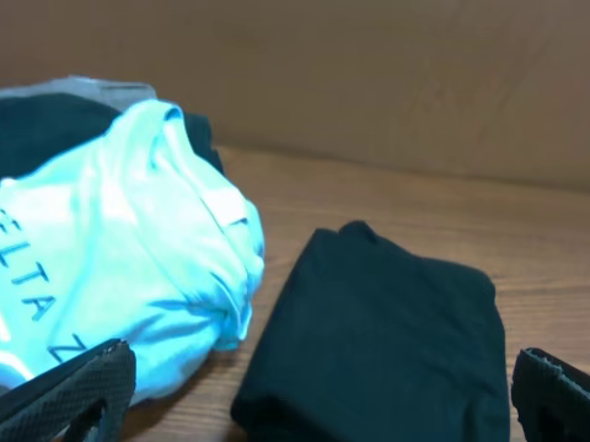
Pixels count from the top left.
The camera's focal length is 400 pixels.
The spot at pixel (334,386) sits 9.9 inches from the camera.
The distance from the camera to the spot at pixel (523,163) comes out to 25.5 inches.
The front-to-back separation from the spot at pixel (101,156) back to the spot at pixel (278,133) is 13.5 inches.
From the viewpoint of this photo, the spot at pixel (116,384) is 3.6 inches away.
